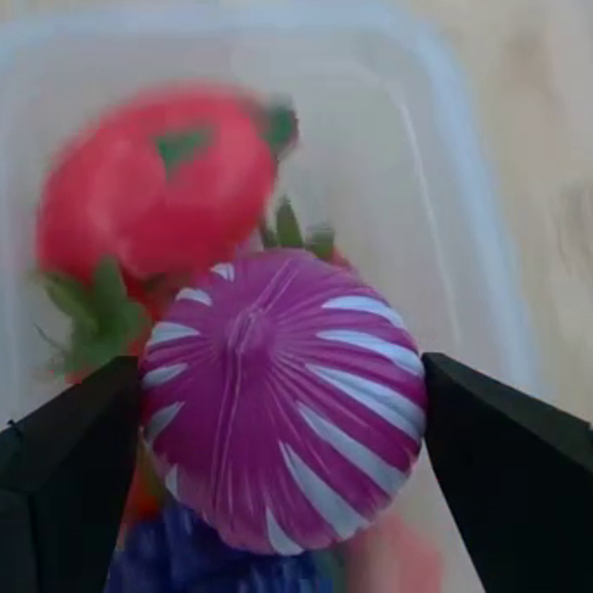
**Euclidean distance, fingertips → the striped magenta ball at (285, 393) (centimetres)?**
Around 2.1 centimetres to the striped magenta ball at (285, 393).

